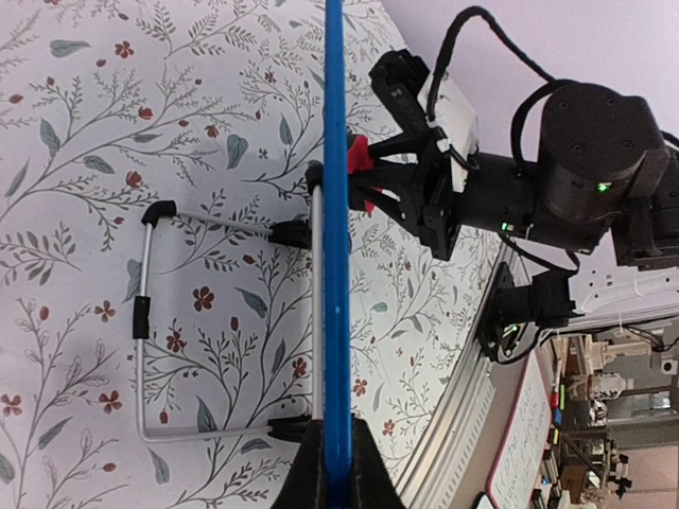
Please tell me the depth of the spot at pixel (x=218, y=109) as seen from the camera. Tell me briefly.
Roughly 26.9 cm.
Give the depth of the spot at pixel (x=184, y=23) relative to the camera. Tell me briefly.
It's roughly 25.6 cm from the lens.
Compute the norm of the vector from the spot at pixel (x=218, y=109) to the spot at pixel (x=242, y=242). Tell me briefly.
Close to 11.2 cm.
